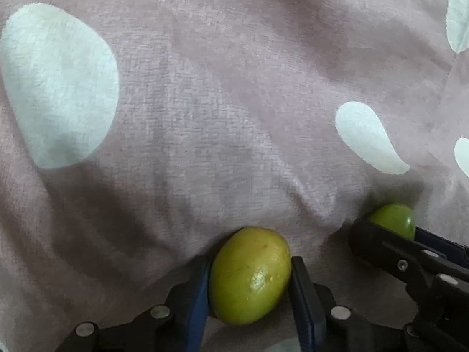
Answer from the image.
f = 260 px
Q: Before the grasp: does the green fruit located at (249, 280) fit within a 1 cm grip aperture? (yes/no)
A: No.
